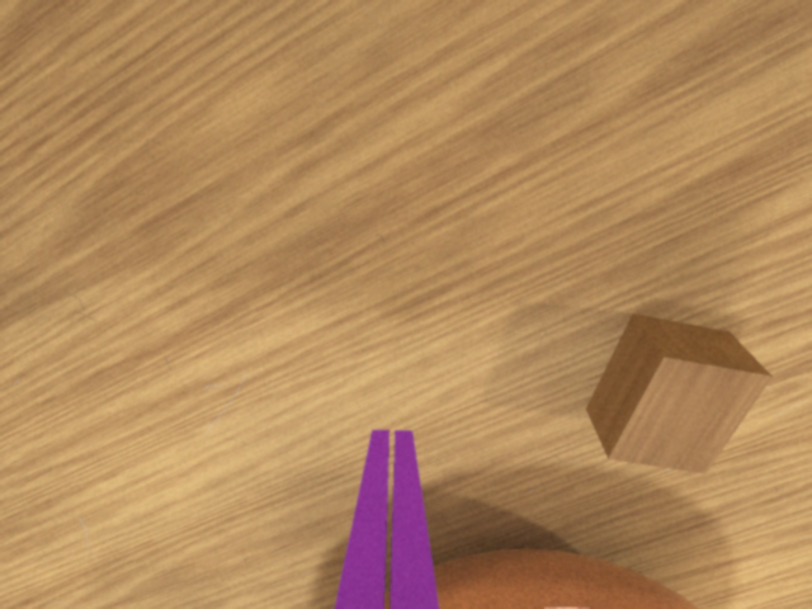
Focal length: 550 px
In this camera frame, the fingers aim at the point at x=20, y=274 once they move up.
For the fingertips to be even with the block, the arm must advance 1.0 inches.
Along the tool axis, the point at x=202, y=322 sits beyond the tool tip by 1.8 inches.
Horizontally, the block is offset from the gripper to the right.
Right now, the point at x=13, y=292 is 4.4 inches from the gripper tips.
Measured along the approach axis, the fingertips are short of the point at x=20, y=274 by 1.8 inches.
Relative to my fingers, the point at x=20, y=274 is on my left.
